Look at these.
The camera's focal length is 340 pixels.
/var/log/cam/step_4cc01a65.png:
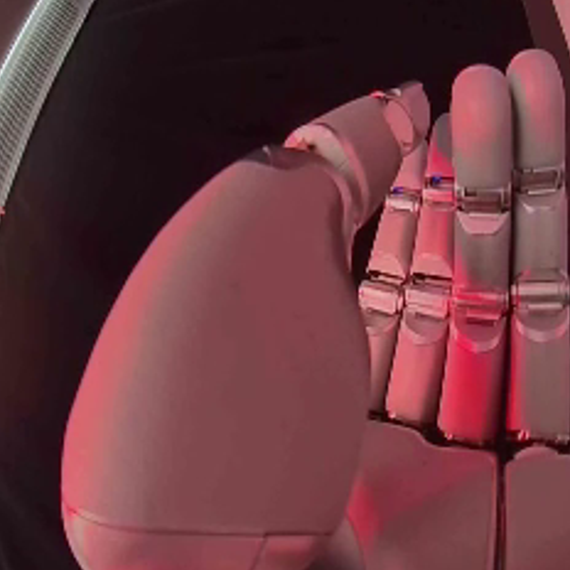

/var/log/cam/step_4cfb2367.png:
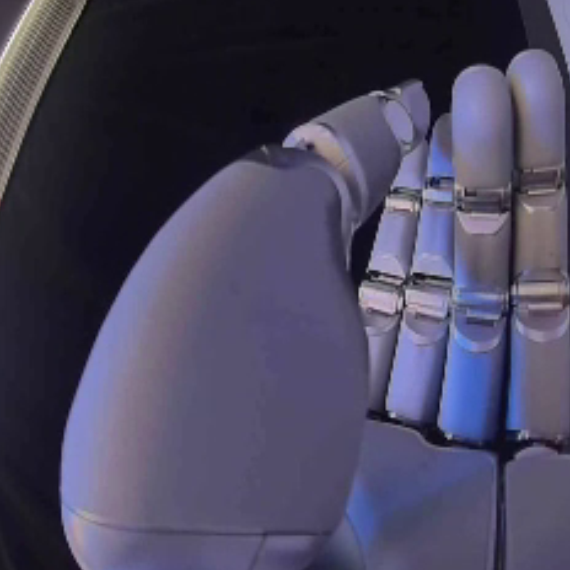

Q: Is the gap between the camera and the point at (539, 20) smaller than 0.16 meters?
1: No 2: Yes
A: 1
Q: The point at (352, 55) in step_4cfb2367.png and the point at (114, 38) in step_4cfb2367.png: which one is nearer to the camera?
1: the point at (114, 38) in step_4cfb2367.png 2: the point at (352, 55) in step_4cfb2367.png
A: 2
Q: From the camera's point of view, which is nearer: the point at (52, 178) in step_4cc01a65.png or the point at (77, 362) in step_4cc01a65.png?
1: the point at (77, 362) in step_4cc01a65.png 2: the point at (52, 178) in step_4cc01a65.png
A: 1
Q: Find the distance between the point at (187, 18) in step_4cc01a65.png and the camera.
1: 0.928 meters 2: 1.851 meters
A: 1
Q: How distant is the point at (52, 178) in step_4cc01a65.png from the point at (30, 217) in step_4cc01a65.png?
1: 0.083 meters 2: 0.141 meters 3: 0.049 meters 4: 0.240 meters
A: 2
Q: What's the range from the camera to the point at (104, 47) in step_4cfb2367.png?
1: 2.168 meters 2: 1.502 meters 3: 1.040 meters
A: 3
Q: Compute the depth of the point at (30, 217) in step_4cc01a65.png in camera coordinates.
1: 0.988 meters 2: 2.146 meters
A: 1
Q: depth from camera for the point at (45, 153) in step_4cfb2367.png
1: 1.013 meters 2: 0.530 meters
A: 1
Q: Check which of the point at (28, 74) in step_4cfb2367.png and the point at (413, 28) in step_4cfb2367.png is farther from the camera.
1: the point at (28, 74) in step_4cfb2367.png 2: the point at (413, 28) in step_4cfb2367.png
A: 1
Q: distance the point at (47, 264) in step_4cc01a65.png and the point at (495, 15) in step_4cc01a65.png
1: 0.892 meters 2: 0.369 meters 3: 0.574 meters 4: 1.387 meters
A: 4
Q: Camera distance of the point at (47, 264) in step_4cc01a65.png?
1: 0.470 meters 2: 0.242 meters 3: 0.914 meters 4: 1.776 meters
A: 3
